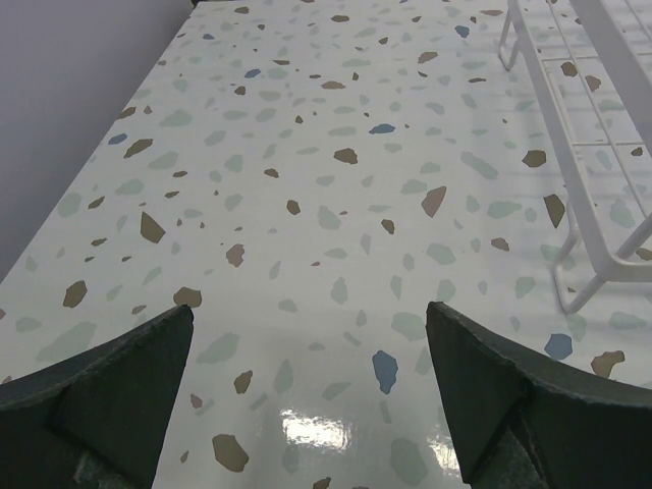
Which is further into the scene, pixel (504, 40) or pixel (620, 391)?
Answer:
Pixel (504, 40)
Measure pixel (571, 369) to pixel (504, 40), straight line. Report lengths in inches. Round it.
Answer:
~13 inches
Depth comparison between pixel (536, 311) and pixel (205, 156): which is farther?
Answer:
Pixel (205, 156)
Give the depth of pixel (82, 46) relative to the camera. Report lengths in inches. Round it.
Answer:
~14 inches
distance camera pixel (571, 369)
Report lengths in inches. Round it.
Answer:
~3 inches
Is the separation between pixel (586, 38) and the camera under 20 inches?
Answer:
Yes
